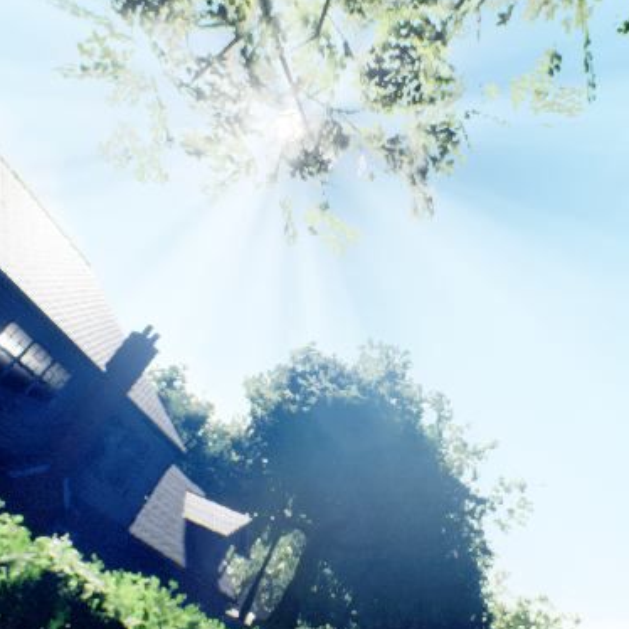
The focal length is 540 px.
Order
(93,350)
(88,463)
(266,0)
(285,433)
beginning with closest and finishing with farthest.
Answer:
(266,0) < (93,350) < (88,463) < (285,433)

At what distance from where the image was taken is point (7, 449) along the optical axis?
51.1 ft

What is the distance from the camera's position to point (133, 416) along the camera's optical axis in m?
19.5

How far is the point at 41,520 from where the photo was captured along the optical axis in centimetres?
1618

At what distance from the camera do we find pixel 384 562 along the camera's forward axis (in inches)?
2211

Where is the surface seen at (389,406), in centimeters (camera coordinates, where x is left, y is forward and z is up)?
(-726, 4999, -885)

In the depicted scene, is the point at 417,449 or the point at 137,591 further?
the point at 417,449

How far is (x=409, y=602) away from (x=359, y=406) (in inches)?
1089

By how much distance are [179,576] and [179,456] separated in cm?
604

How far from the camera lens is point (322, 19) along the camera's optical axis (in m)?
5.97

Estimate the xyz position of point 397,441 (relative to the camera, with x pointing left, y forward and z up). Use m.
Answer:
(-8.47, 52.39, -12.82)

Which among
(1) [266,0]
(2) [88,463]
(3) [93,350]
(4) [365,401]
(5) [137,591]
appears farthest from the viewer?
(4) [365,401]

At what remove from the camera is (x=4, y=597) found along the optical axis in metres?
5.03

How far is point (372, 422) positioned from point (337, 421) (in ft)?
12.9

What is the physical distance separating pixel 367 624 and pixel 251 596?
22.5 m

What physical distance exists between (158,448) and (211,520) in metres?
7.46

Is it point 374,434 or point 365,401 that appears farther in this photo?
point 374,434

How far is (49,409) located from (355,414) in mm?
35021

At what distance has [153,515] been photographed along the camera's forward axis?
2284 centimetres

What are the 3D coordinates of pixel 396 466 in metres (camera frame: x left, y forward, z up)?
(-8.00, 50.36, -14.77)

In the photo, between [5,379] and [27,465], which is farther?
[5,379]

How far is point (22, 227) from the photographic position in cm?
1757

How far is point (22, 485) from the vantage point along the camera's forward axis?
1548 centimetres
